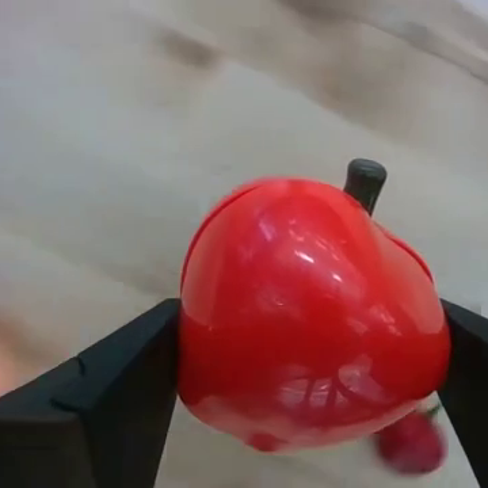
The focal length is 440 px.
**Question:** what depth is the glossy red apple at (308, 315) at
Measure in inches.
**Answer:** Somewhere near 3.1in.

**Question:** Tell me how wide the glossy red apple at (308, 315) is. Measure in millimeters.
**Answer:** Maybe 54mm.

